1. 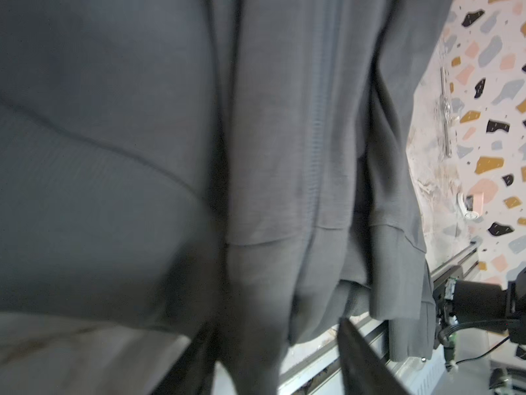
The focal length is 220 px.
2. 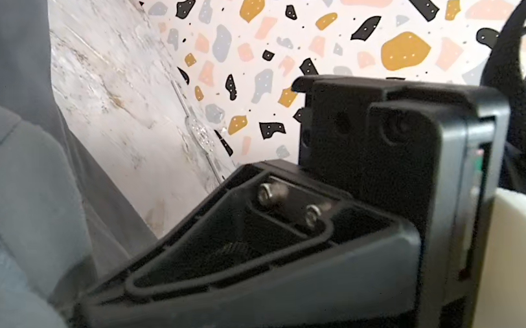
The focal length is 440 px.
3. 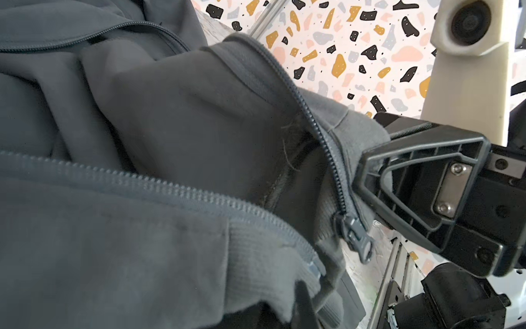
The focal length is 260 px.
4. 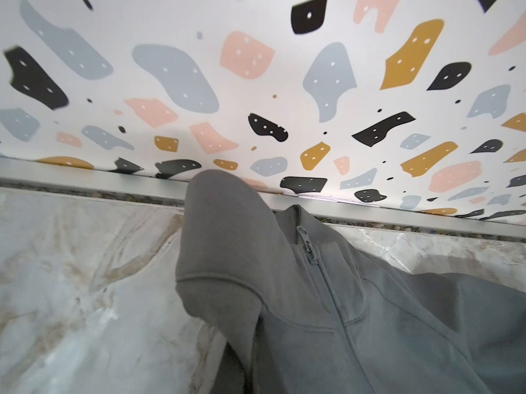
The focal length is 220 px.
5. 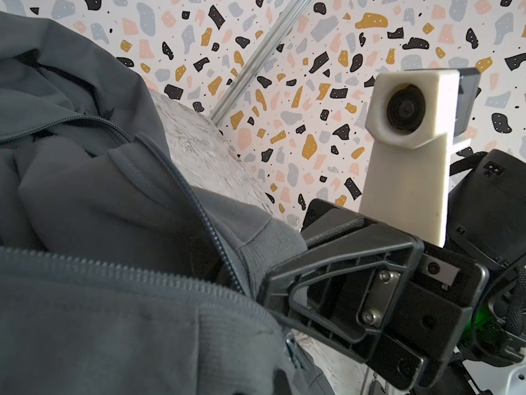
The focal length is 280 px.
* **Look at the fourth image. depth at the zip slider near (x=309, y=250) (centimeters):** 21.3
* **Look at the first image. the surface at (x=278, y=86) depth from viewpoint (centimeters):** 7.9
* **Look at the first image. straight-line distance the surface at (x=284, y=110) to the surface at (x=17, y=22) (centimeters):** 8.0
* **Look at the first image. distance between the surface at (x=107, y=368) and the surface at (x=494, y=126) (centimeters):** 80.0
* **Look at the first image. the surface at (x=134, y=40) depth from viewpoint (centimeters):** 8.2
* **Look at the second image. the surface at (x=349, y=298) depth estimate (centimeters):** 10.8
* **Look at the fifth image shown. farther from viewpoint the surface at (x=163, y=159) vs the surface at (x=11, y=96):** surface at (x=11, y=96)
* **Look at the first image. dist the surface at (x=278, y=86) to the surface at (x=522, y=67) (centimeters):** 76.0
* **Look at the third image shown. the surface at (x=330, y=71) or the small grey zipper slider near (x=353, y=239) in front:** small grey zipper slider near (x=353, y=239)
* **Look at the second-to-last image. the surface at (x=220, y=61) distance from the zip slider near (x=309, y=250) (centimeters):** 16.4
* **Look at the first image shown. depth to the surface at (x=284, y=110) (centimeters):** 8.0
